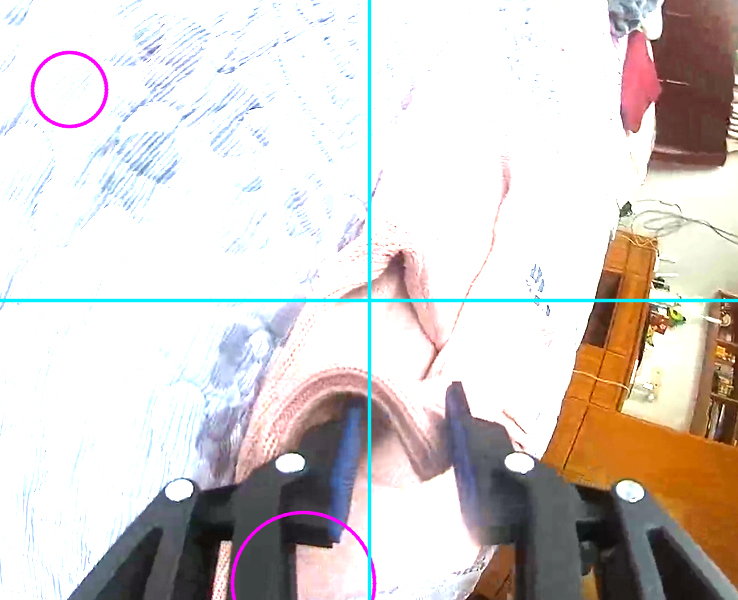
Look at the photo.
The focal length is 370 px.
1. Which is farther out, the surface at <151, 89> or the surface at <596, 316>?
The surface at <596, 316>
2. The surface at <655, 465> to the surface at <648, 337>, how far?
117.4 centimeters
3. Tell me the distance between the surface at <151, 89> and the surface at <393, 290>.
13.7 centimeters
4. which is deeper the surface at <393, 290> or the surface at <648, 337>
The surface at <648, 337>
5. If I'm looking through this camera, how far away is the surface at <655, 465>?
125.4 centimeters
